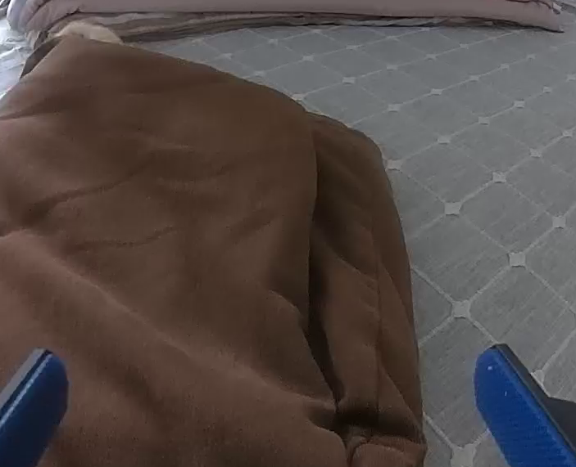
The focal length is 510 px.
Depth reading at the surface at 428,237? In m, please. It's about 0.366 meters away.
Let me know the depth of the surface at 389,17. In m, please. Estimated at 0.678 meters.
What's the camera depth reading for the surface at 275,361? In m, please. It's roughly 0.187 meters from the lens.
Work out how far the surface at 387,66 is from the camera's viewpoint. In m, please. It's 0.574 meters away.
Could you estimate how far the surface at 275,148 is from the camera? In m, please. 0.279 meters.
